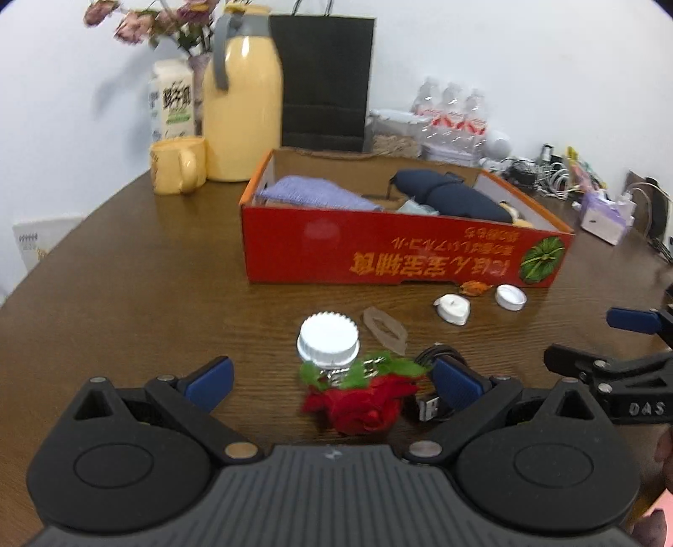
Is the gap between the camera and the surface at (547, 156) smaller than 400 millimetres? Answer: no
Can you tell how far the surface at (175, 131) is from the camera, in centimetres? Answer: I'd say 49.6 centimetres.
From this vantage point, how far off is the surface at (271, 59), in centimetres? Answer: Close to 41.5 centimetres.
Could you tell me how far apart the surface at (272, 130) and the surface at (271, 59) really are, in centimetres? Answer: Looks like 12.6 centimetres.
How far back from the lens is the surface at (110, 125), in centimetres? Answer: Roughly 59.8 centimetres from the viewpoint.
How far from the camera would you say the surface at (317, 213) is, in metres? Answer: About 0.225 metres.
